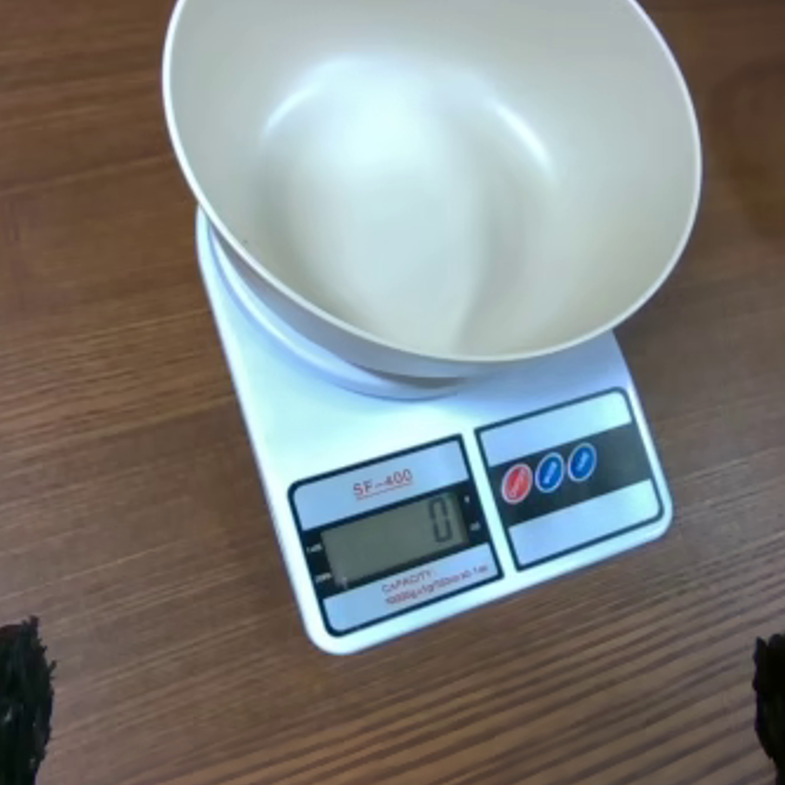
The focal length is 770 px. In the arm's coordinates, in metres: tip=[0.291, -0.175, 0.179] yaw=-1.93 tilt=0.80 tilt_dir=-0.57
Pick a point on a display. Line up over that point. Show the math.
Display: pixel (406, 533)
Spot straight below the gripper: (307, 661)
Error right in the picture ≈ 0.032 m
Error up in the picture ≈ 0.044 m
Picture right, in the arm's axes = (cos(yaw), sin(yaw)) = (cos(-1.93), sin(-1.93)) = (-0.352, -0.936)
Picture up, in the arm's axes = (-sin(yaw), cos(yaw)) = (0.936, -0.352)
Move = error right × picture right + error up × picture up = 0.032 × (-0.352, -0.936) + 0.044 × (0.936, -0.352) = (0.030, -0.045) m
Target = tip + move = (0.291, -0.175) + (0.030, -0.045) = (0.321, -0.220) m
Length of the move = √(0.030² + (-0.045)²) = 0.054 m
Already lined up (within 0.02 m)? 0.054 ≥ 0.02, so no
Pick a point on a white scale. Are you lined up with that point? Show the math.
White scale: pixel (453, 496)
Spot straight below the gripper: (307, 661)
Error right in the picture ≈ 0.048 m
Error up in the picture ≈ 0.059 m
Picture right, in the arm's axes = (cos(yaw), sin(yaw)) = (cos(-1.93), sin(-1.93)) = (-0.352, -0.936)
Picture up, in the arm's axes = (-sin(yaw), cos(yaw)) = (0.936, -0.352)
Move = error right × picture right + error up × picture up = 0.048 × (-0.352, -0.936) + 0.059 × (0.936, -0.352) = (0.038, -0.066) m
Target = tip + move = (0.291, -0.175) + (0.038, -0.066) = (0.329, -0.241) m
Length of the move = √(0.038² + (-0.066)²) = 0.076 m
Lined up (within 0.02 m)? 0.076 ≥ 0.02, so no
